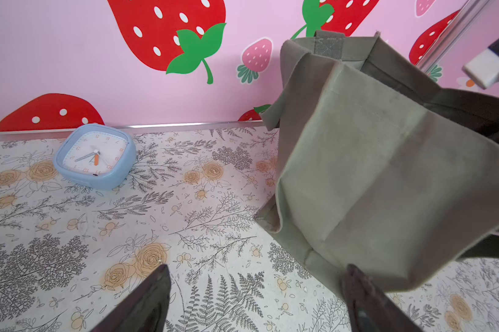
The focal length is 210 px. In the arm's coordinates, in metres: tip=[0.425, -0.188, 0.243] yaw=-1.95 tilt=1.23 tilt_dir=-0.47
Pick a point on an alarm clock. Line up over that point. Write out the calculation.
Alarm clock: at (95, 156)
Spot straight below the gripper: (214, 327)
Gap right in the picture ≈ -0.215 m
Gap up in the picture ≈ 0.190 m
Picture right, in the arm's axes = (cos(yaw), sin(yaw)) = (cos(-1.95), sin(-1.95)) = (-0.370, -0.929)
Picture up, in the arm's axes = (-sin(yaw), cos(yaw)) = (0.929, -0.370)
Move = gap right · picture right + gap up · picture up = -0.215 · (-0.370, -0.929) + 0.190 · (0.929, -0.370) = (0.256, 0.129) m
Goal = tip + move = (0.425, -0.188) + (0.256, 0.129) = (0.681, -0.059) m
Distance to move = √(0.256² + 0.129²) = 0.287 m
Lined up before the move (within 0.02 m)? 0.287 ≥ 0.02, so no
